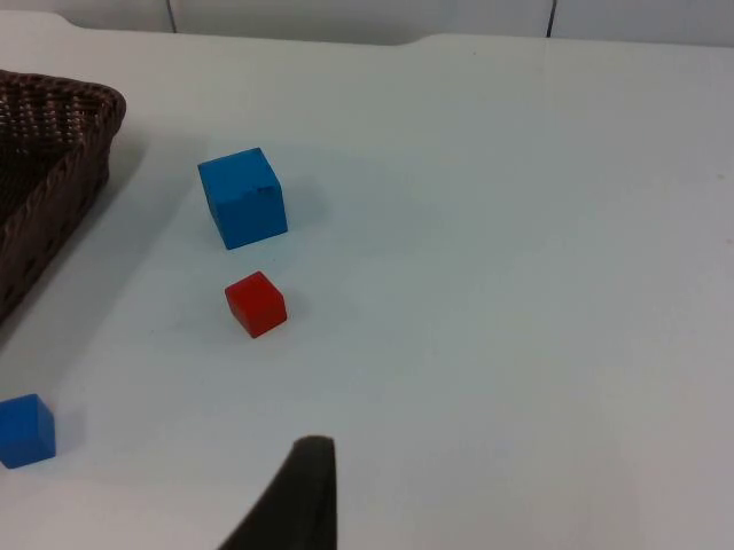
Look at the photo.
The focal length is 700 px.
What's the camera depth reading for the spot at x=348, y=449? Give it in millimetres. 421 mm
Say the depth of the big blue cube located at x=242, y=198. Give it in millimetres. 498 mm
Is the spot at x=325, y=212 or the basket located at x=57, y=172 the nearer one? the basket located at x=57, y=172
Is the red cube located at x=255, y=303 at a shallower depth than the small blue cube located at x=25, y=430? Yes or no? no
Camera-to-spot at x=662, y=376 range? Give it in millimetres. 449 mm
The basket located at x=57, y=172 and the spot at x=325, y=212: distance? Give it in millimetres. 194 mm
Estimate how far from the lens the spot at x=64, y=235 is. Give it in millimetres. 529 mm
